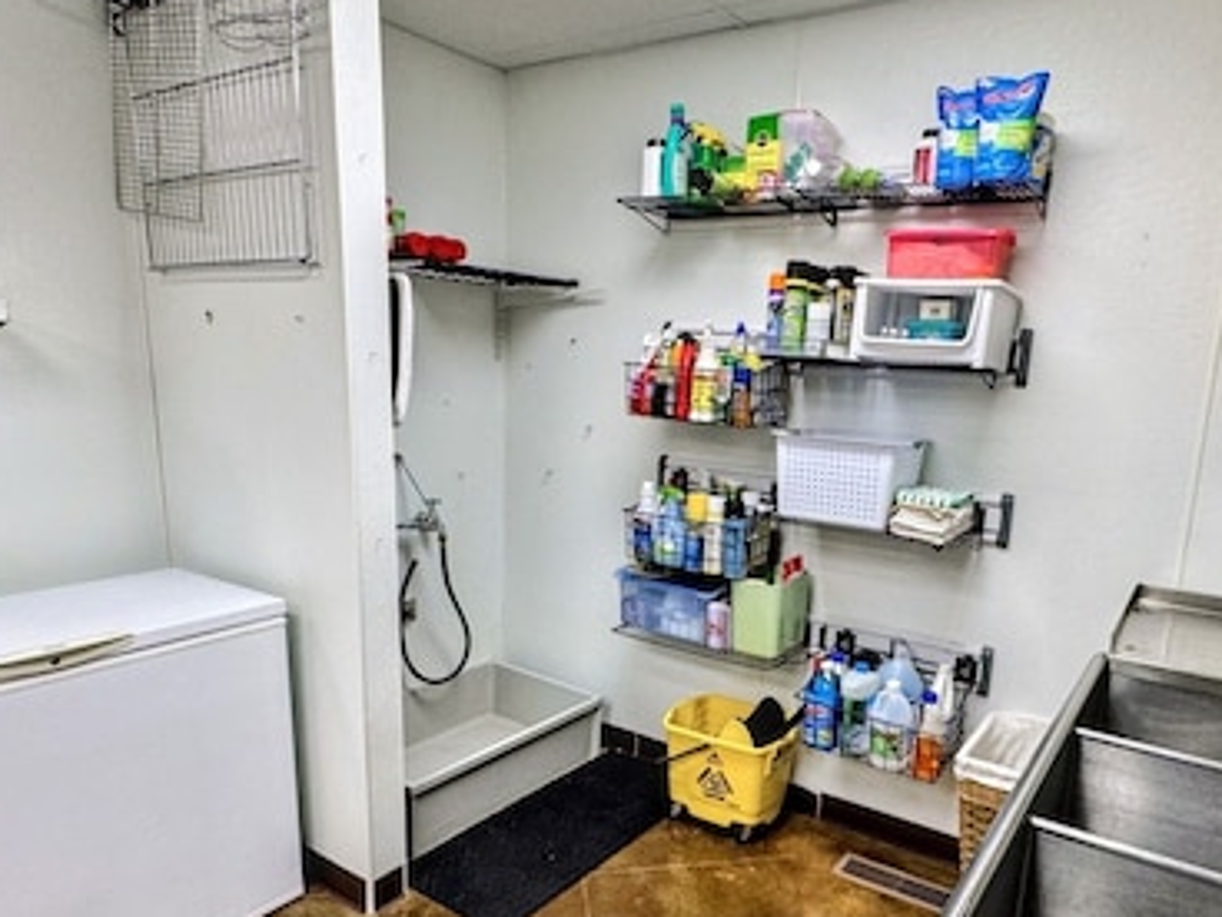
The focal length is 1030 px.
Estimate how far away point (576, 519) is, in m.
3.234
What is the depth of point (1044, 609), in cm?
252.2
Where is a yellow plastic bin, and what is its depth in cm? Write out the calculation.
Position in the image: (725, 765)
Edges: (679, 706), (768, 822)
Apparent size = sqrt((768 - 679)^2 + (822 - 706)^2) = 146 px
Physical size ≈ 40.2 cm
Distance from the camera = focal length * physical size / apparent size = 1030 * 40.2 / 146 = 283.6 cm
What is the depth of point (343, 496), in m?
2.240
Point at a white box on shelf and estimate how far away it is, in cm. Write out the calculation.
Position in the image: (934, 320)
Edges: (855, 320), (1021, 320)
Apparent size = 1021 - 855 = 166 px
Physical size ≈ 37.5 cm
Distance from the camera = focal length * physical size / apparent size = 1030 * 37.5 / 166 = 232.7 cm
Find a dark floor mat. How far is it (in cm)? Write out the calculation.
Position in the image: (542, 842)
Edges: (436, 902), (665, 775)
Apparent size = sqrt((665 - 436)^2 + (902 - 775)^2) = 262 px
Physical size ≈ 70.7 cm
Distance from the camera = focal length * physical size / apparent size = 1030 * 70.7 / 262 = 277.9 cm
